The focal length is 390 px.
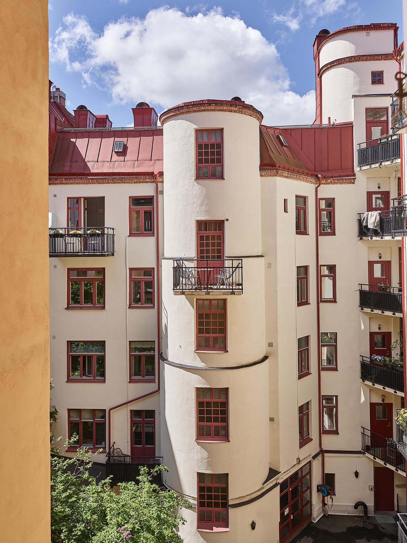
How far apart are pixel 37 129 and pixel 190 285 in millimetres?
10821

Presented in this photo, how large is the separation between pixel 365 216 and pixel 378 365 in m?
7.25

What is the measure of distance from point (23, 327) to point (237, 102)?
14031 mm

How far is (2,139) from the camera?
3760mm

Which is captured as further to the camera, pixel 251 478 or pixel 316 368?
pixel 316 368

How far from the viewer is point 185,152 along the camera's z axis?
51.7 feet

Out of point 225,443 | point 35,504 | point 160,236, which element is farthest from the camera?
point 160,236

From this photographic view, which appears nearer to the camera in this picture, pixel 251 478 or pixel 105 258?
pixel 251 478

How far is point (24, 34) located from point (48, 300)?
3039 millimetres

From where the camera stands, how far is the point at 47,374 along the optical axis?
16.1ft

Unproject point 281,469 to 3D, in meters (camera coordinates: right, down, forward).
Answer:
(3.37, 8.55, 16.88)

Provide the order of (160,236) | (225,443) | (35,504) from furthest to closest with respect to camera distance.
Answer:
(160,236), (225,443), (35,504)

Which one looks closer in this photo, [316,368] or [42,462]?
[42,462]

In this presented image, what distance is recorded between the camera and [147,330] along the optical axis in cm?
1844

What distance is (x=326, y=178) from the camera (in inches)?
765

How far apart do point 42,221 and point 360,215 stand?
1776 centimetres

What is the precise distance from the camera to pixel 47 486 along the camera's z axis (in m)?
4.77

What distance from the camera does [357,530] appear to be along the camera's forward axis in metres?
18.0

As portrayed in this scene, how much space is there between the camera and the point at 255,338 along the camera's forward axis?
1612cm

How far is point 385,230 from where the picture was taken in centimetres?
1808

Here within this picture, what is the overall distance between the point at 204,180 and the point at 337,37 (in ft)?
42.5

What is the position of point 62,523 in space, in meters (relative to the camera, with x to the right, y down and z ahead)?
(-3.77, 6.76, 10.43)

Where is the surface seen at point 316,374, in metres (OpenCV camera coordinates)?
(5.64, 5.12, 19.39)
